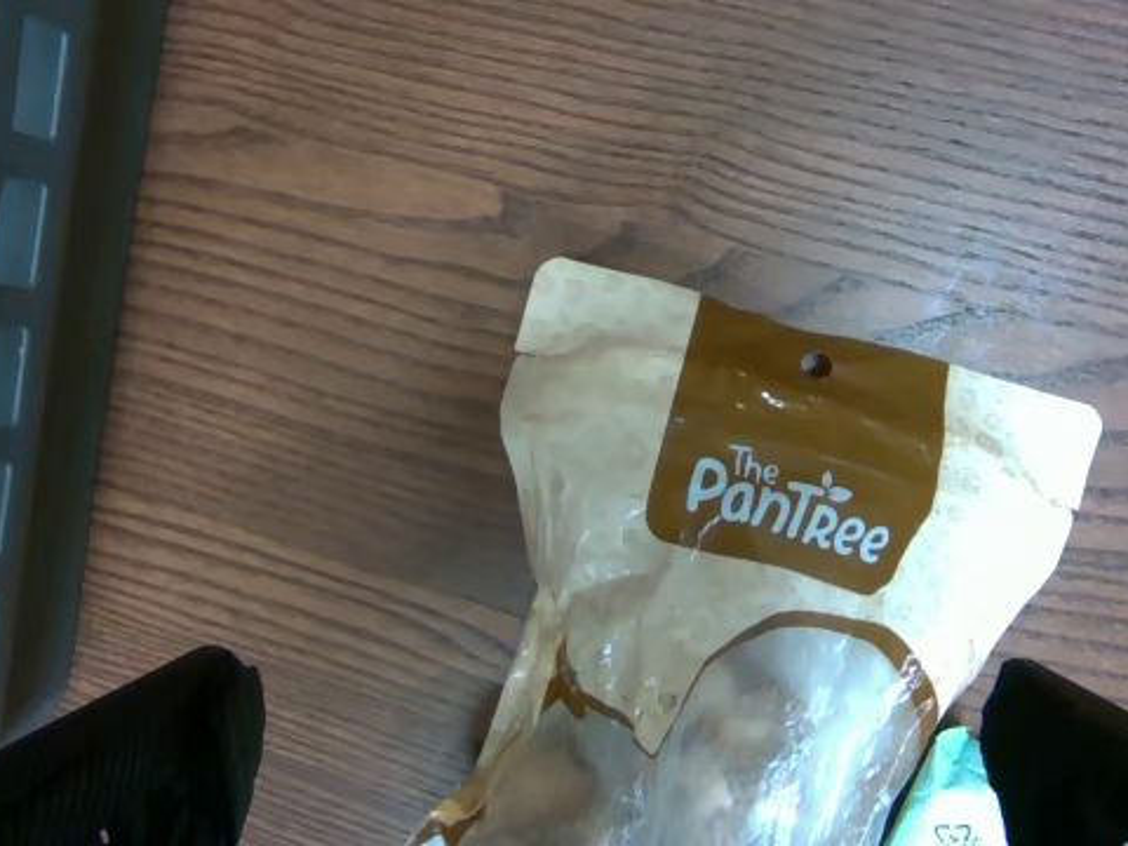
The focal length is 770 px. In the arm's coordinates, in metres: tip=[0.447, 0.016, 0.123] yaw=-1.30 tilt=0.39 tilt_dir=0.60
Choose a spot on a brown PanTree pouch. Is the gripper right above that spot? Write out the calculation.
Brown PanTree pouch: at (802, 492)
Where the gripper would land: (659, 535)
Offset right in the image: about 0.034 m
Offset up in the image: about 0.009 m
Image right, in the arm's axes = (cos(yaw), sin(yaw)) = (cos(-1.30), sin(-1.30)) = (0.267, -0.964)
Image up, in the arm's axes = (-sin(yaw), cos(yaw)) = (0.964, 0.267)
Move = offset right * image right + offset up * image up = 0.034 * (0.267, -0.964) + 0.009 * (0.964, 0.267) = (0.018, -0.030) m
Target = tip + move = (0.447, 0.016) + (0.018, -0.030) = (0.465, -0.014) m
Length of the move = sqrt(0.018^2 + (-0.030)^2) = 0.035 m
Lined up (within 0.02 m)? 0.035 >= 0.02, so no
